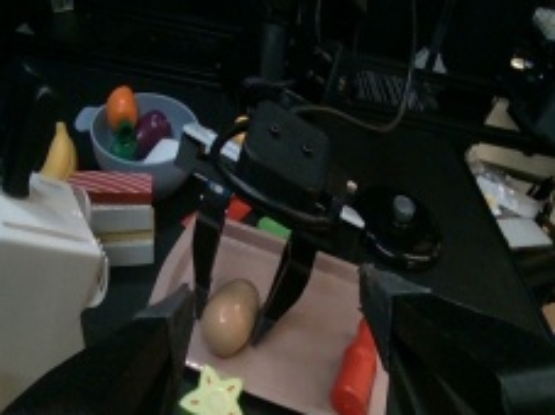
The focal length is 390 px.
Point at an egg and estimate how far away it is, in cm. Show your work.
Position in the image: (226, 323)
Edge pixels: (206, 305), (252, 328)
Span in the image = sqrt((252 - 206)^2 + (328 - 305)^2) = 51 px
Physical span ≈ 4.3 cm
Distance from the camera = focal length * physical span / span in the image = 390 * 4.3 / 51 = 32.9 cm
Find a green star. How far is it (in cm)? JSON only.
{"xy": [211, 408], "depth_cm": 27.5}
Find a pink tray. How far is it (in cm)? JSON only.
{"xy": [297, 367], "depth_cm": 33.9}
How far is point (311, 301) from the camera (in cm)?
38.5
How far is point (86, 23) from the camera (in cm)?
70.1
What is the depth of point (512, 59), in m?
0.72
